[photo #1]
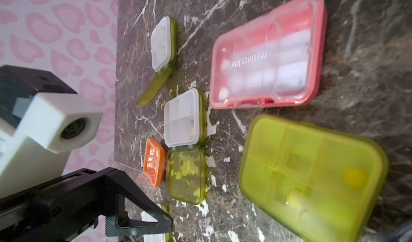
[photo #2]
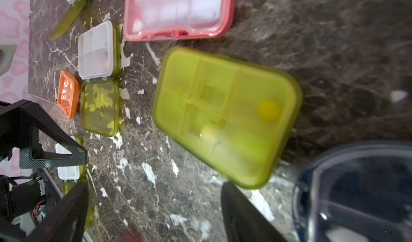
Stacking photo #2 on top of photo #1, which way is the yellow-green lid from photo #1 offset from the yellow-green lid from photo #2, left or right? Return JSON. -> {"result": "right"}
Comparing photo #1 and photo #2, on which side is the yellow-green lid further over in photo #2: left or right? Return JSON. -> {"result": "left"}
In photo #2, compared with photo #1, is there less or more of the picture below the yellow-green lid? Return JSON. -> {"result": "more"}
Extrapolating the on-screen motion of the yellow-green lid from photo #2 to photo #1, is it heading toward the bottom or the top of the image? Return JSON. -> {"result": "the bottom"}
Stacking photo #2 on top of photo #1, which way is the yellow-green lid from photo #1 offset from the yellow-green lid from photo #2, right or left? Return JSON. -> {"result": "right"}
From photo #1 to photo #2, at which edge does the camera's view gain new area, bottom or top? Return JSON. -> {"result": "bottom"}
